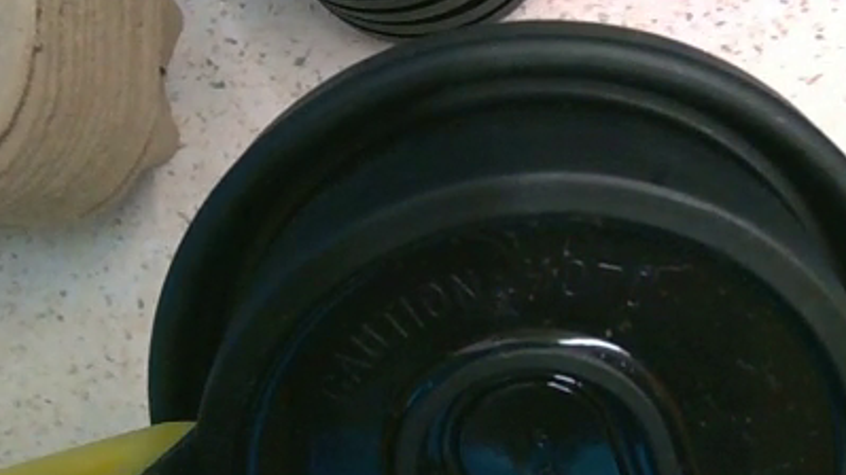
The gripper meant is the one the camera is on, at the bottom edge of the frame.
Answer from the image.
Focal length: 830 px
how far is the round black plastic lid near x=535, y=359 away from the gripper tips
2.1 centimeters
